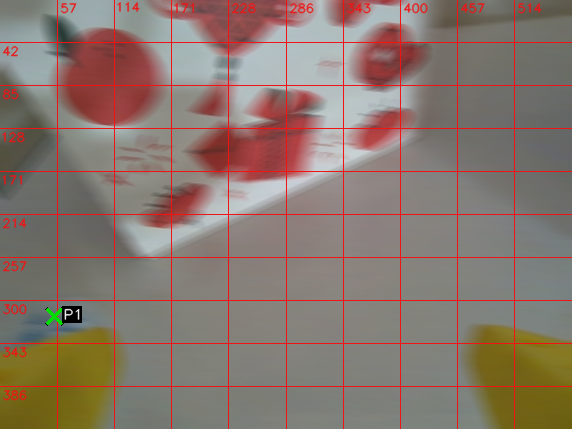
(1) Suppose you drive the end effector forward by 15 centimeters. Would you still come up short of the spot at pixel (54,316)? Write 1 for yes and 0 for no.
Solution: 0
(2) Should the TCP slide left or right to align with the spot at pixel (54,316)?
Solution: left
